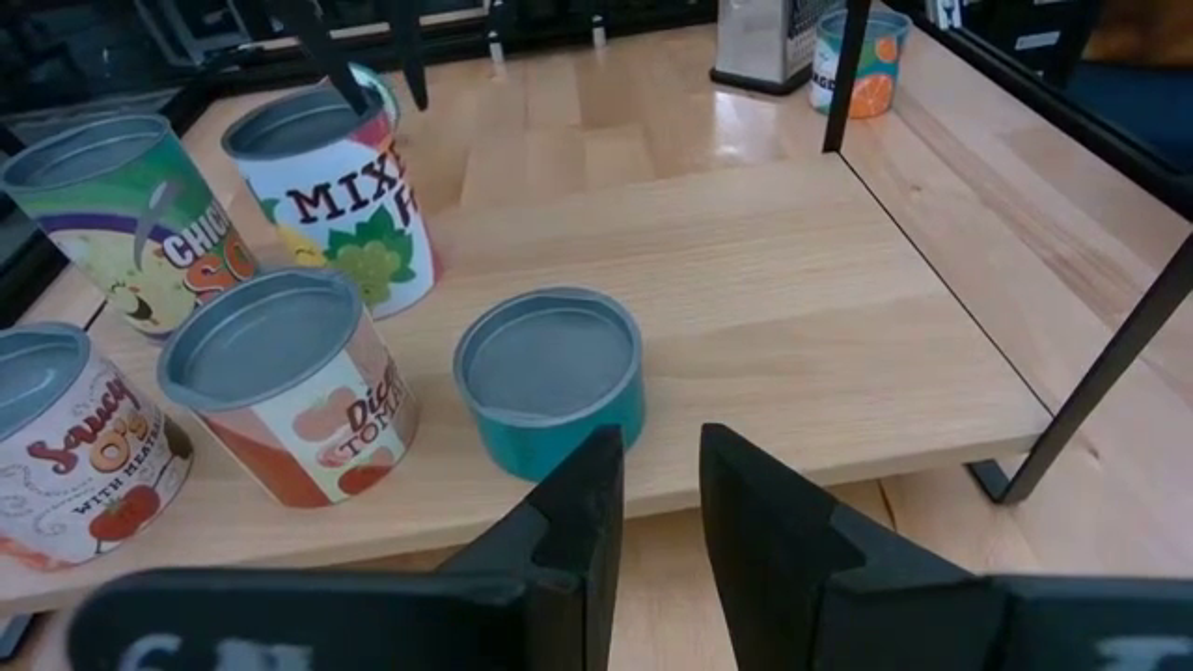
Reading the scene left to right like a line of text, which comes first, the chicken-soup can at (112, 213) or the teal tuna can at (550, 381)?

the chicken-soup can

If your gaze crosses the photo side to side and lands on the teal tuna can at (550, 381) later than the chicken-soup can at (112, 213), which edge is it heading toward, right or left?

right

Which side edge of the image does the sauce can at (54, 457) manage to be nearer to than the diced-tomato can at (289, 390), left or right?

left

If you sort the sauce can at (54, 457) and the diced-tomato can at (289, 390) by x ascending, which is at index 0, the diced-tomato can at (289, 390) or the sauce can at (54, 457)?

the sauce can

